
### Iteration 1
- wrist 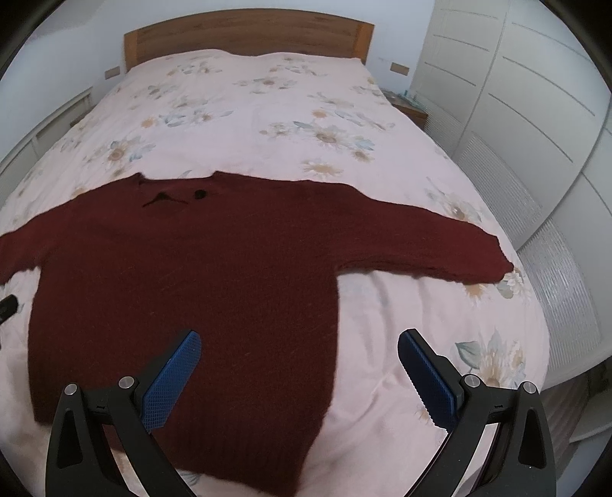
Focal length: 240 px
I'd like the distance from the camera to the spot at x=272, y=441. Approximately 18.8 cm
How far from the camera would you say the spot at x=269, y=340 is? Approximately 25.2 cm
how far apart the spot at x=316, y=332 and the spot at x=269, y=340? Approximately 5.4 cm
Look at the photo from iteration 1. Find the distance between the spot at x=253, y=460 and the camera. Approximately 17.3 cm

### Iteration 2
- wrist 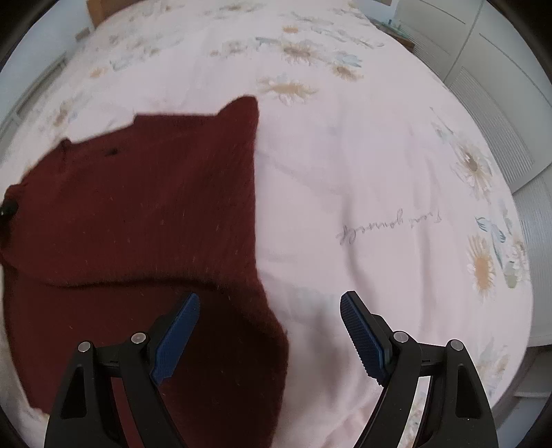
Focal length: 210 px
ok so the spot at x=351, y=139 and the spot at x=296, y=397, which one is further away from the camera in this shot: The spot at x=351, y=139
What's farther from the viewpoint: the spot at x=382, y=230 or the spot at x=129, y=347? The spot at x=382, y=230
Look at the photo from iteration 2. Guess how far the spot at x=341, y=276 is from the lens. Approximately 16.9 cm

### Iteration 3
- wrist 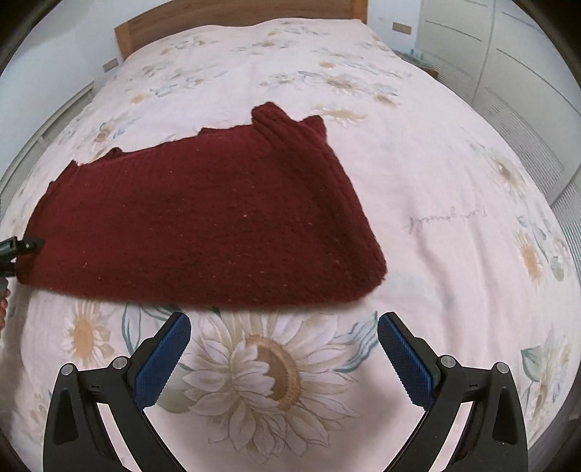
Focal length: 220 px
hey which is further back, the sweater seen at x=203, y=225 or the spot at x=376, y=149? The spot at x=376, y=149
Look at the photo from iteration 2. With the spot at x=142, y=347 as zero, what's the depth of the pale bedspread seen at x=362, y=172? Approximately 13.7 cm

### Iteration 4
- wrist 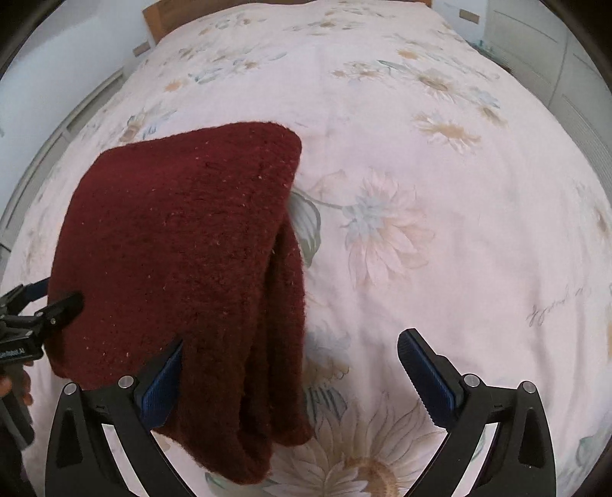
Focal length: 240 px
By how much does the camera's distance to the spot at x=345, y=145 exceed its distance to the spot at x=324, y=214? Approximately 3.0 cm
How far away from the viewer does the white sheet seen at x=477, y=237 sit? Approximately 15.9 cm
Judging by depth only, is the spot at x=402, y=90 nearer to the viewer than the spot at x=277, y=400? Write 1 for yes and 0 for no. 0
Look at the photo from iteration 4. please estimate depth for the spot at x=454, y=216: Approximately 17.0 cm
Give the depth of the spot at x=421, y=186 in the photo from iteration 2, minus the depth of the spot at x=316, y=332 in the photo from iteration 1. -6.2 cm
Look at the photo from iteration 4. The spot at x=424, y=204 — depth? Approximately 17.9 cm
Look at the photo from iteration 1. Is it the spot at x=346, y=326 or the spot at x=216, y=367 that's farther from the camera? The spot at x=346, y=326
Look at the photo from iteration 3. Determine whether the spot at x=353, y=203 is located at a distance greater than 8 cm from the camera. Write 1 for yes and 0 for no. 1
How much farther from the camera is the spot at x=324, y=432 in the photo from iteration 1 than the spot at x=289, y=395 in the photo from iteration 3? 6.9 cm
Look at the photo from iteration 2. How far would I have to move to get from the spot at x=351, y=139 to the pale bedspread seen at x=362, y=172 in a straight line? Approximately 4.7 cm
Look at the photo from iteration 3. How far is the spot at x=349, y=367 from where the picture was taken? Approximately 14.3 cm
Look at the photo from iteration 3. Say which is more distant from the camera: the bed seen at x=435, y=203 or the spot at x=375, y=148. The spot at x=375, y=148
